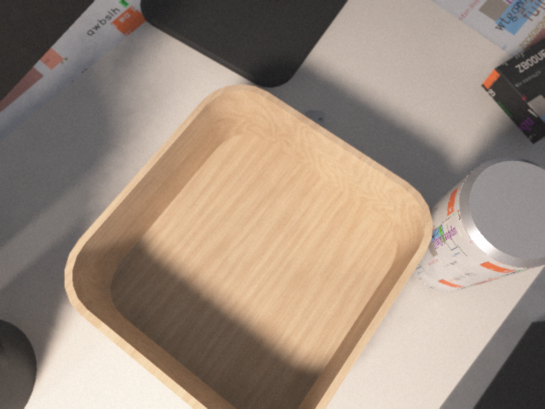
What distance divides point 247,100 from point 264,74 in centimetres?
7.8

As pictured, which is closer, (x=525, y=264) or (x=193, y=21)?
(x=525, y=264)

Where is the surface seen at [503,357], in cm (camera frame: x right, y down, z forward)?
(54.1, 35.7, 105.2)

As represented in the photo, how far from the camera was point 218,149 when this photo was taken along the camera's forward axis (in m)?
0.394

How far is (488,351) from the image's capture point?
1.056 m

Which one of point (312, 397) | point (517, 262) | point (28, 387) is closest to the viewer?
point (517, 262)

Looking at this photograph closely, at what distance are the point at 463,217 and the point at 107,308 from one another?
0.251 m

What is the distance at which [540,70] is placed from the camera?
0.388 metres

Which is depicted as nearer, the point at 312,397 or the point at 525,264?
the point at 525,264

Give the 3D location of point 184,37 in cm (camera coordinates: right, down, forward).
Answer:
(-8.2, -15.6, 42.1)

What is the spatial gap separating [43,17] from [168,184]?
0.145 meters

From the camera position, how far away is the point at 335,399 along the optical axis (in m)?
0.336

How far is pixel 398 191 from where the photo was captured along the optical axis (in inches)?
12.44

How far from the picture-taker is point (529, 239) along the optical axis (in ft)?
0.813

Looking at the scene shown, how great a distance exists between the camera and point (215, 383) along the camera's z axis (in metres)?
0.336

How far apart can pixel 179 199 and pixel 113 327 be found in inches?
4.95

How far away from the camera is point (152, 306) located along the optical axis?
353 millimetres

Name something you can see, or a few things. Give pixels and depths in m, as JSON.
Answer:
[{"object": "can", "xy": [487, 227], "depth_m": 0.250}]
